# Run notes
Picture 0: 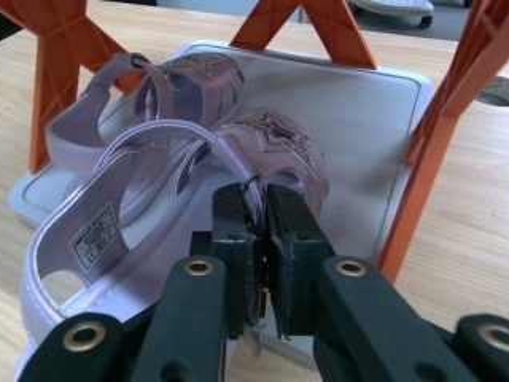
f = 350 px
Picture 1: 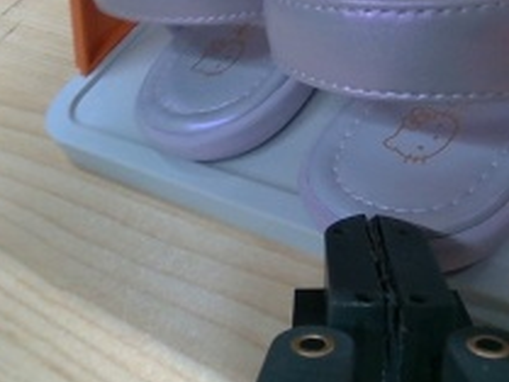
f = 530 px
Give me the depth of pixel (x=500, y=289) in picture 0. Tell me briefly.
I'd estimate 18.5cm.

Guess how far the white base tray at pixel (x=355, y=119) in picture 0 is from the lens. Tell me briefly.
It's 26.6cm away.

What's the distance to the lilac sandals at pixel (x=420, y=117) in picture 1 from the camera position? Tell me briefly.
13.4cm.

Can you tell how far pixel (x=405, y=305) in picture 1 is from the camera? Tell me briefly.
7.1cm, roughly.

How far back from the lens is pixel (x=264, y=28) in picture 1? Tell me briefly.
It's roughly 16.7cm from the lens.

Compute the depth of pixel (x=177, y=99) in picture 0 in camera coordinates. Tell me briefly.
Around 23.5cm.

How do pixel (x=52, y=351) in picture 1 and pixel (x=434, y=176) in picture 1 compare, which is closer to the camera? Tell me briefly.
Pixel (x=434, y=176) in picture 1 is closest.

